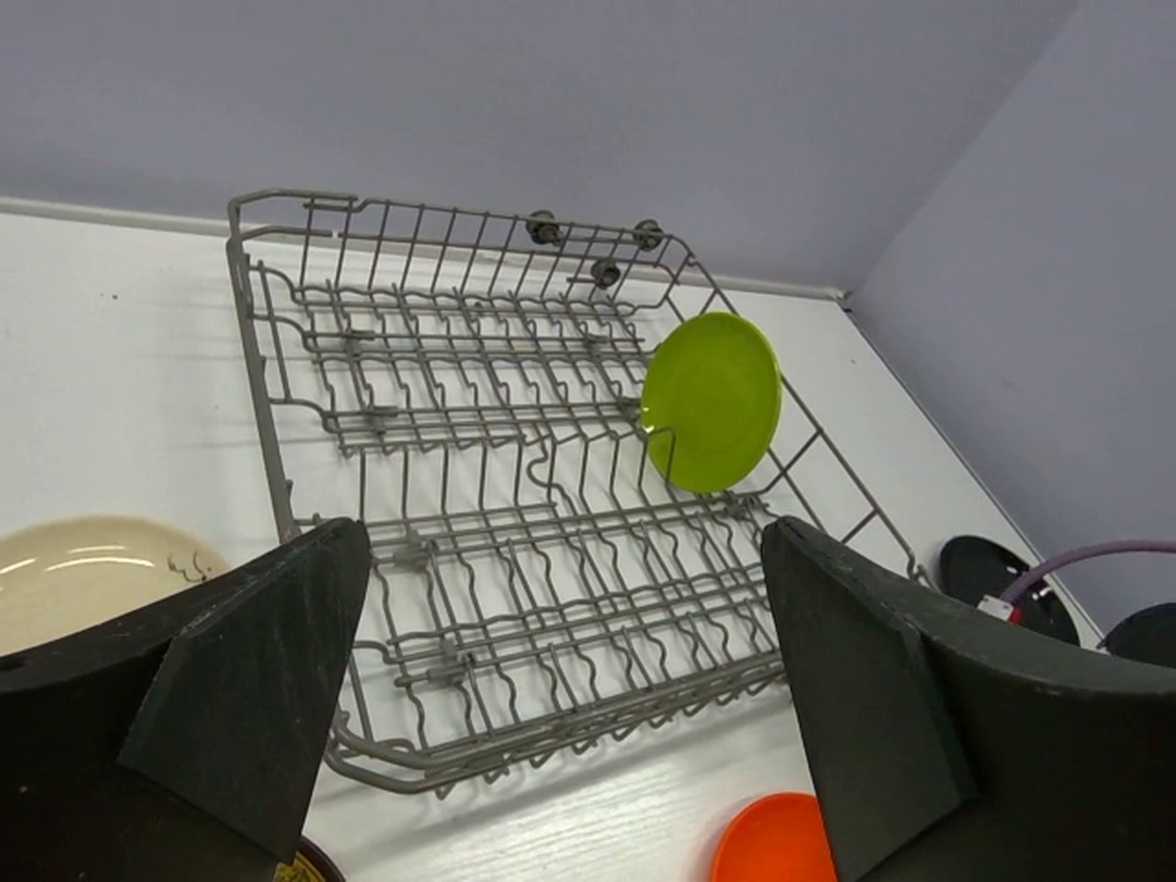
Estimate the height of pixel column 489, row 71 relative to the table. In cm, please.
17.6
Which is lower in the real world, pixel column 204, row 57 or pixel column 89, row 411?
pixel column 89, row 411
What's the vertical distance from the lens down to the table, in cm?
41.5
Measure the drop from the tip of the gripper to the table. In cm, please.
30.2
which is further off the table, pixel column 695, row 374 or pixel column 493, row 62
pixel column 493, row 62
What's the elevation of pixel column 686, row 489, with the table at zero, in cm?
1.6
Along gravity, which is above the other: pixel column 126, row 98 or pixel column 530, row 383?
pixel column 126, row 98
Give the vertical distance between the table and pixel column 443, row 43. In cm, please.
18.9
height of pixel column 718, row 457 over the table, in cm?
5.6
